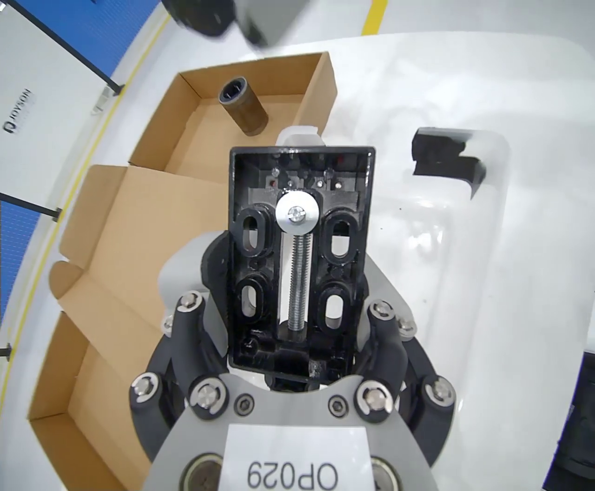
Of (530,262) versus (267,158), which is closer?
(267,158)

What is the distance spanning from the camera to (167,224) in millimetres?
317

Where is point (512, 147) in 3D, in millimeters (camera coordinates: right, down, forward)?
(251, -116, 231)

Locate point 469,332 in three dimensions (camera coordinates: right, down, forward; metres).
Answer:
(0.176, 0.079, 0.208)

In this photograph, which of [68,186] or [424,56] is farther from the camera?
[68,186]

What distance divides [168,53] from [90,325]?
2784 mm

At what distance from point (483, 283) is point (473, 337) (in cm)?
5.4

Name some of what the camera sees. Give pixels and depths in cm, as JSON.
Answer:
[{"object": "housing", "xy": [301, 186], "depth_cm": 10.5}, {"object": "black bracket", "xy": [443, 157], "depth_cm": 18.8}, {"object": "long screw", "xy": [297, 269], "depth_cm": 10.7}]

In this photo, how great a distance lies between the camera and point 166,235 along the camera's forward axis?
314 mm

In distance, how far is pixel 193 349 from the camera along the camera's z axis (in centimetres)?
7.2

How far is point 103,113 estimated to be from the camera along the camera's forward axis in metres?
2.181

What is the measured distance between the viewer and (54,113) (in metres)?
1.823

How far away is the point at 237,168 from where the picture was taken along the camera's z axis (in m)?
0.104

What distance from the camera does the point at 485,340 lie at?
20.1cm

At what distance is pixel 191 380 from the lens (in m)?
0.064

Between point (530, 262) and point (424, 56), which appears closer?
point (530, 262)

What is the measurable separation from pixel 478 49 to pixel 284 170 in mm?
395

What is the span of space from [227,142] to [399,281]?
1.189 feet
